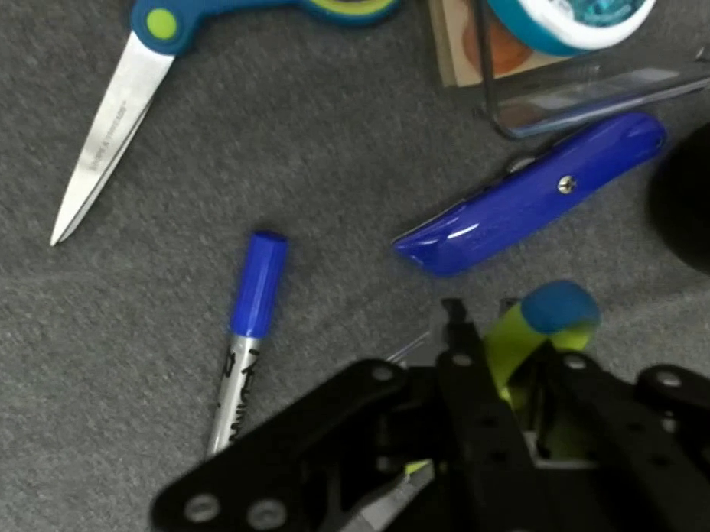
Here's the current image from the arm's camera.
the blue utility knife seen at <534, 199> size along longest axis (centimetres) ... 13
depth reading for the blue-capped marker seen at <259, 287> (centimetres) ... 24
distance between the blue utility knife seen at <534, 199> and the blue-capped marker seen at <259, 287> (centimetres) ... 13
